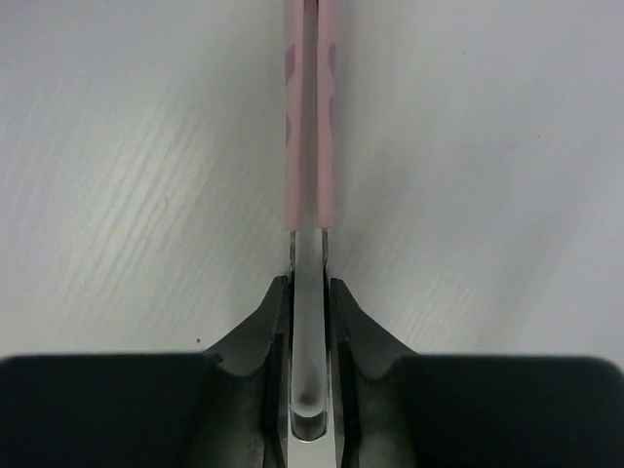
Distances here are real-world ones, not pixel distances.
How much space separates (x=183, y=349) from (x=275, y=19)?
0.437ft

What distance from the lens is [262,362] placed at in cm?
7.3

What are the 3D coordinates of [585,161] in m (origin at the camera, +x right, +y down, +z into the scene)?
(0.111, -0.032, 0.155)

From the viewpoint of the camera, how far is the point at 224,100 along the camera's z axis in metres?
0.142

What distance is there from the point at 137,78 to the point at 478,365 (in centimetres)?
14.9

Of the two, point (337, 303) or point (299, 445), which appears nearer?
point (337, 303)

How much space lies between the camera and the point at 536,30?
146mm

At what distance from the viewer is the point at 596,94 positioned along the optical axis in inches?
5.95

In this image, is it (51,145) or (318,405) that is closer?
(51,145)

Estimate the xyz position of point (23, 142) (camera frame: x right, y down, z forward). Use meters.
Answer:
(-0.108, -0.035, 0.139)

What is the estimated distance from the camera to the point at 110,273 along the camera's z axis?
0.149 metres

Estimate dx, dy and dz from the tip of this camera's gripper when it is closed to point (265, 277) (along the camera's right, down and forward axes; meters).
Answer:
(-0.018, -0.004, 0.004)

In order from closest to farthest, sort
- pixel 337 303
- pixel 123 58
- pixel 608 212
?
pixel 337 303 < pixel 123 58 < pixel 608 212

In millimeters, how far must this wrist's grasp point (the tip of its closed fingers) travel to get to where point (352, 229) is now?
28

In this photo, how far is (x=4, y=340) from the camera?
15.0 cm

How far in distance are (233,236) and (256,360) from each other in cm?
8.2

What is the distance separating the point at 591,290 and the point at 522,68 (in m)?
0.098

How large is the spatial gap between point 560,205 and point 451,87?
0.067 metres

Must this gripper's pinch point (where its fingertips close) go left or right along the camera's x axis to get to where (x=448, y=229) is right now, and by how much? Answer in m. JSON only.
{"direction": "right", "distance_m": 0.056}

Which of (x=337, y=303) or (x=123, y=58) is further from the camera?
(x=123, y=58)

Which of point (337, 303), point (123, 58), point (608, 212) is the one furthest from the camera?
point (608, 212)

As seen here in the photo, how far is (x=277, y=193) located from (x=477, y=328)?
10.2 cm

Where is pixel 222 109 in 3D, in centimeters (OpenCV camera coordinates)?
(-3.5, -4.8, 14.3)

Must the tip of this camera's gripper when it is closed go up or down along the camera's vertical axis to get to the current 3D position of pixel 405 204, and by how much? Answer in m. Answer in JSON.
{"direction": "up", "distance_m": 0.033}

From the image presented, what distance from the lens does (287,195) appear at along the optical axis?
14.5 cm

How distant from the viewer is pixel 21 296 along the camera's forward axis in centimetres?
14.8

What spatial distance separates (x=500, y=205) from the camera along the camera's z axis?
0.156 m
